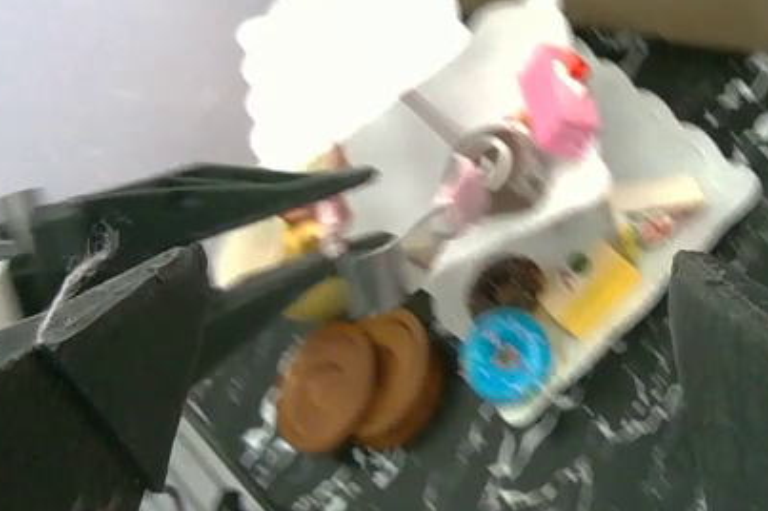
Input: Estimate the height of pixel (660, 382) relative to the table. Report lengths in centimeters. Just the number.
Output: 0.0
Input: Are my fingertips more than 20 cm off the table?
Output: Yes
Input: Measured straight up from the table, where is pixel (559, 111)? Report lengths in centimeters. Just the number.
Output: 16.8
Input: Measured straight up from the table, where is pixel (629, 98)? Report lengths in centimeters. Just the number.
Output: 1.8
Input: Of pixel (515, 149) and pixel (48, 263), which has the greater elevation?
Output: pixel (48, 263)
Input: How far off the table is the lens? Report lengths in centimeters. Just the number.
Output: 51.7
